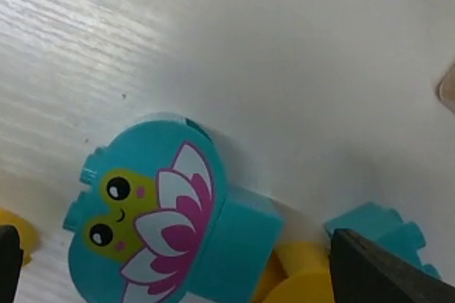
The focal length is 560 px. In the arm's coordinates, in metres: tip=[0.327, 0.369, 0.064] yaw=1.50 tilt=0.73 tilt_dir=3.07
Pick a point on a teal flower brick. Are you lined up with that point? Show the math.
Teal flower brick: pixel (154, 219)
Spot straight below the gripper: (174, 226)
Error right in the picture ≈ -0.005 m
Error up in the picture ≈ 0.002 m
Picture right, in the arm's axes = (cos(yaw), sin(yaw)) = (cos(1.50), sin(1.50)) = (0.071, 0.997)
Picture up, in the arm's axes = (-sin(yaw), cos(yaw)) = (-0.997, 0.071)
Move = error right × picture right + error up × picture up = -0.005 × (0.071, 0.997) + 0.002 × (-0.997, 0.071) = (-0.002, -0.005) m
Target = tip + move = (0.327, 0.369) + (-0.002, -0.005) = (0.325, 0.364) m
Length of the move = √((-0.002)² + (-0.005)²) = 0.005 m
Lined up (within 0.02 m)? 0.005 < 0.02, so yes
